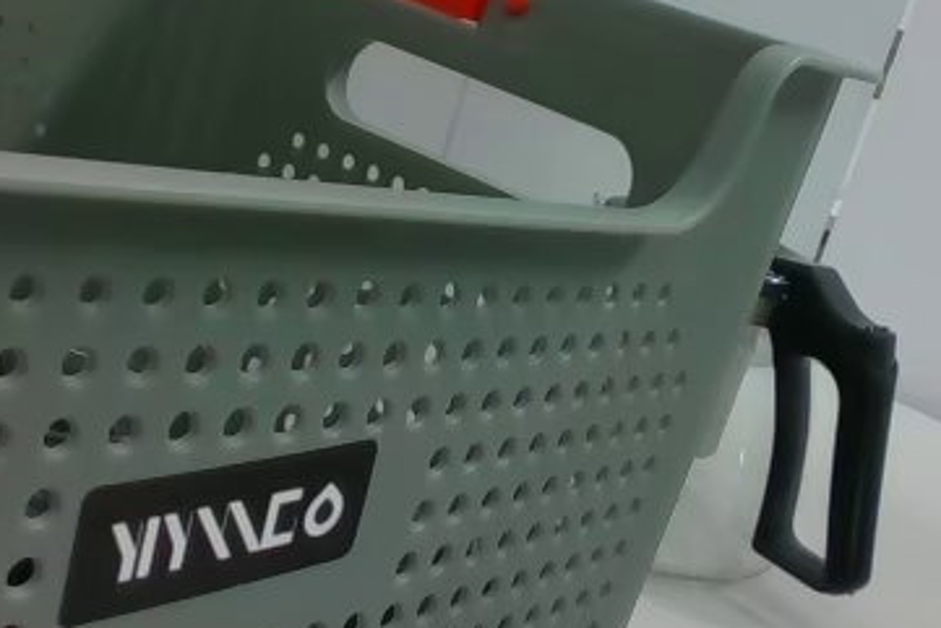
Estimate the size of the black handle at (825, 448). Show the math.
Physical size: about 10.8 cm
Endpoints: (818, 589), (834, 272)
Apparent size = sqrt((834 - 818)^2 + (589 - 272)^2) = 317 px
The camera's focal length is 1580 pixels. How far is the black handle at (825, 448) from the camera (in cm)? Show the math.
Distance = focal length * physical size / apparent size = 1580 * 10.8 / 317 = 53.8 cm
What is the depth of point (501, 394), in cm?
28.5
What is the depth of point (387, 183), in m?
0.468
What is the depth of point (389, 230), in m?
0.243
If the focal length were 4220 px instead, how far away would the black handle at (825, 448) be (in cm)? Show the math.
Distance = focal length * physical size / apparent size = 4220 * 10.8 / 317 = 143.8 cm
